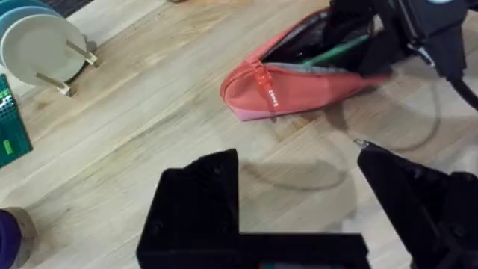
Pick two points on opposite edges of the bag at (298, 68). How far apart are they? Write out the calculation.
True span ≈ 21.2 cm
Opposite edges: (224, 100), (368, 39)
Span in the image = sqrt((368 - 224)^2 + (100 - 39)^2) = 156 px
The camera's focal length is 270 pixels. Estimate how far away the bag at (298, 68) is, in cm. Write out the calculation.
Depth = focal length * true span / span in the image = 270 * 21.2 / 156 = 36.7 cm
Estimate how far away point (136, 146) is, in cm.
44.4
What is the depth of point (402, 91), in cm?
41.0
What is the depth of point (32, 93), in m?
0.483
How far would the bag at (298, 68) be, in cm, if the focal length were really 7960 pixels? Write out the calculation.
Depth = focal length * true span / span in the image = 7960 * 21.2 / 156 = 1081.7 cm
